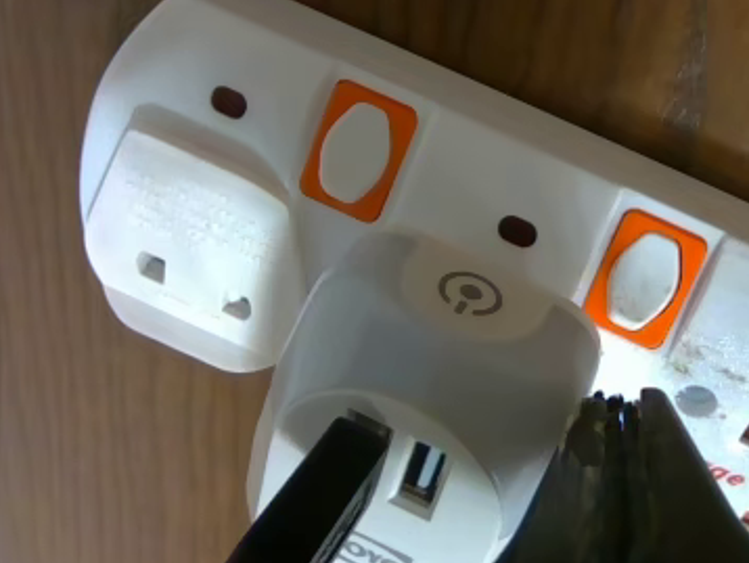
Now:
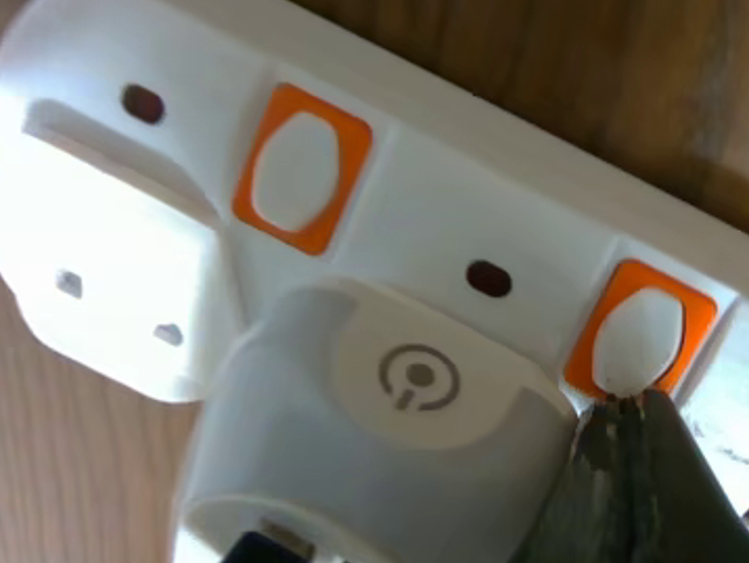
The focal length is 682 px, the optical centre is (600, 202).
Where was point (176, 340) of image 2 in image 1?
[244, 314]
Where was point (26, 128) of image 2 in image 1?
[131, 128]
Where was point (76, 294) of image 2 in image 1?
[158, 278]
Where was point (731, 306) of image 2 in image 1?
[719, 243]
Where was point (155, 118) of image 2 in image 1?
[239, 113]
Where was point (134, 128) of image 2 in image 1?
[221, 123]
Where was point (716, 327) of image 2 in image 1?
[708, 261]
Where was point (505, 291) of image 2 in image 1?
[531, 242]
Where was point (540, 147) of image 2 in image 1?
[553, 127]
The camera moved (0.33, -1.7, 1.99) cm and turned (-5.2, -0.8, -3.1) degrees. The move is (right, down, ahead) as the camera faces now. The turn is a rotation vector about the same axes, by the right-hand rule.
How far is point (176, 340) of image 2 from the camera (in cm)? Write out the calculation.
Match in image 1: (244, 314)
Lens distortion: small
Without the rotation = (244, 314) rotated by (5.2, 0.8, 3.1) degrees = (256, 232)
Disparity in y = 232 - 340 = -108 px
Pixels from centre = 232 - 202 = 30 px
Depth = (focal length * move down - pixels from centre * move ahead) / disparity = (682 * (-1.7) - 30 * 1.99) / (-108) = (-1159.4 - 59.7) / (-108) = -1219.1 / (-108) = 11.3 cm
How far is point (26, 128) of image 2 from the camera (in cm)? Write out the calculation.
Match in image 1: (131, 128)
Lens distortion: too large to triangulate
Depth ≈ 9.6 cm
